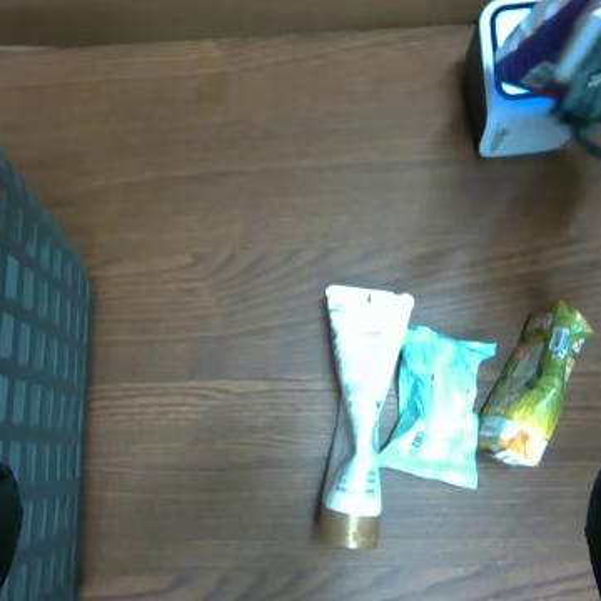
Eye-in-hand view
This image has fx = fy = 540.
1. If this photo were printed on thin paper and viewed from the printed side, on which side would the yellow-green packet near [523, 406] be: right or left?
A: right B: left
A: right
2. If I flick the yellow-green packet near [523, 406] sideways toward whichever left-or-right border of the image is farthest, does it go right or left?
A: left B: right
A: left
